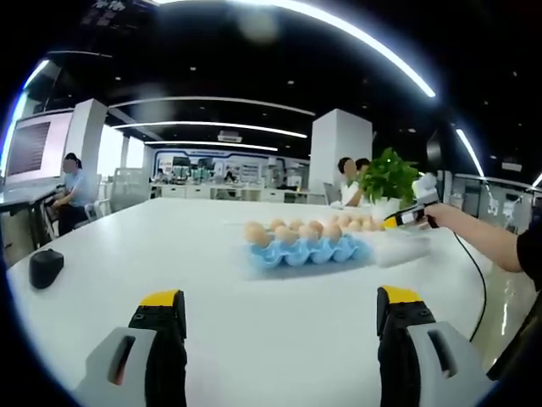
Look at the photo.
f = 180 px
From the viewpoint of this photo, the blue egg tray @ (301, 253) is twenty-eight centimetres away.
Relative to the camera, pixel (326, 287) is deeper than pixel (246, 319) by eight centimetres.
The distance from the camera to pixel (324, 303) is twenty centimetres.
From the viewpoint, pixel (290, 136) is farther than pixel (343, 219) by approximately four hundred ninety-one centimetres.
